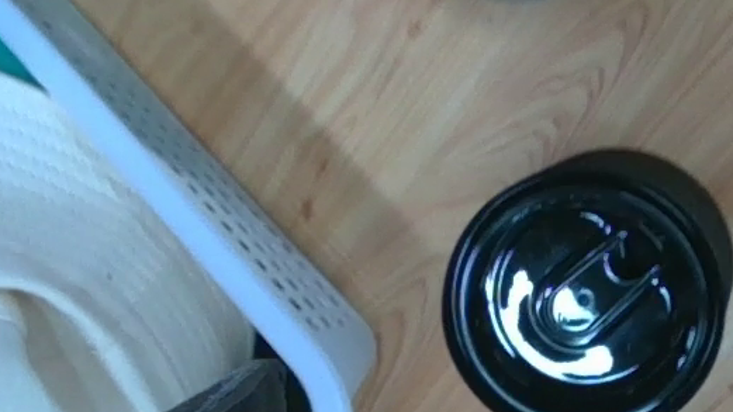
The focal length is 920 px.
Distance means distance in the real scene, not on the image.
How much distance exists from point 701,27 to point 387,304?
181mm

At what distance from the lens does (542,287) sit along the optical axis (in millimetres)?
287

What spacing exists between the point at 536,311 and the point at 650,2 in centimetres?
14.0

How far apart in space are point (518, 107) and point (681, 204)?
11.5cm

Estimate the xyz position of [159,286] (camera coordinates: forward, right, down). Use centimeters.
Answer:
(36.4, -7.7, 3.1)

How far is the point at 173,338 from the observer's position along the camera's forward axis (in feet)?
1.184

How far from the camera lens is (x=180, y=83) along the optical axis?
1.501 feet

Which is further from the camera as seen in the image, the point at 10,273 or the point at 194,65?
the point at 194,65

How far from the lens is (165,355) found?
352mm

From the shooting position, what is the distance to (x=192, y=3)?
17.70 inches

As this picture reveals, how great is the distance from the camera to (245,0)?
1.429 feet

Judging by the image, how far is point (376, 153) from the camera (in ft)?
1.352

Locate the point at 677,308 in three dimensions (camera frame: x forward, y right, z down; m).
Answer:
(0.278, 0.099, 0.032)

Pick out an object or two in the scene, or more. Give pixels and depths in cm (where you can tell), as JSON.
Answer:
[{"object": "black lid", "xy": [583, 295], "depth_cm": 28.7}, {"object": "white basket", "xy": [242, 241]}]

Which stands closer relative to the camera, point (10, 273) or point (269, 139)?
point (10, 273)

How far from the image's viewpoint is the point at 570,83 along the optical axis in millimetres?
366

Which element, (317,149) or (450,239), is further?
(317,149)

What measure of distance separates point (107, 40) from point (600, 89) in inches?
9.32
